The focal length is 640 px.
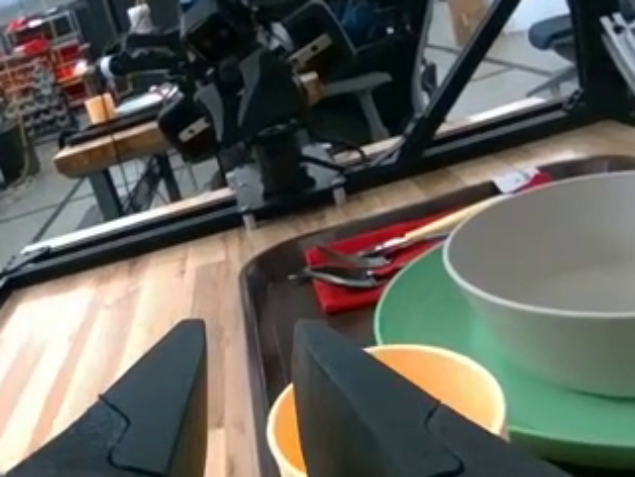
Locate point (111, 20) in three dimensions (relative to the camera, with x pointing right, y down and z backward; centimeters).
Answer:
(-109.3, -116.2, -328.6)

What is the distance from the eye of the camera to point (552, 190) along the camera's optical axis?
1.469 ft

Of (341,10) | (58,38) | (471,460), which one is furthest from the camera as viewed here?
(58,38)

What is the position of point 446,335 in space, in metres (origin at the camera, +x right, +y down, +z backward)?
(0.079, 0.062, -0.429)

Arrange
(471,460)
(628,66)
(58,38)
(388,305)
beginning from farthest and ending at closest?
(58,38) → (628,66) → (388,305) → (471,460)

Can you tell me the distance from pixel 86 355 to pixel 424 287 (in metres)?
0.302

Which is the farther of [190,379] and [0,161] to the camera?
[0,161]

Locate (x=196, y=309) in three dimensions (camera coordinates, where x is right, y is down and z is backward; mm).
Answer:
(-112, 66, -584)

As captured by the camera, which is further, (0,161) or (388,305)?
(0,161)

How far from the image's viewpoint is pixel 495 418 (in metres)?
0.236

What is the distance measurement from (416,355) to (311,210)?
0.485m

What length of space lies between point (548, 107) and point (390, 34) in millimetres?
1183

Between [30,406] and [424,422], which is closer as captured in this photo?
[424,422]

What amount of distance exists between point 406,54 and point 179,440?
1.985 metres

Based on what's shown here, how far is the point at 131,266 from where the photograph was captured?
73.5 cm

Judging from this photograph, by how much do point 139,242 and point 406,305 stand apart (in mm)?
430

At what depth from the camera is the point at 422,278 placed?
0.458 m

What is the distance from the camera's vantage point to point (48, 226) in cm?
393.3

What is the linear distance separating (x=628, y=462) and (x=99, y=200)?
1.736m

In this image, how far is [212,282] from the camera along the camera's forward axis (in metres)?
0.634

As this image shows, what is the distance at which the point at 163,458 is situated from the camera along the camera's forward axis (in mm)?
62

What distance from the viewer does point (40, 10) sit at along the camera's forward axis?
4.664 m

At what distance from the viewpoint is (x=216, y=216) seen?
2.521ft
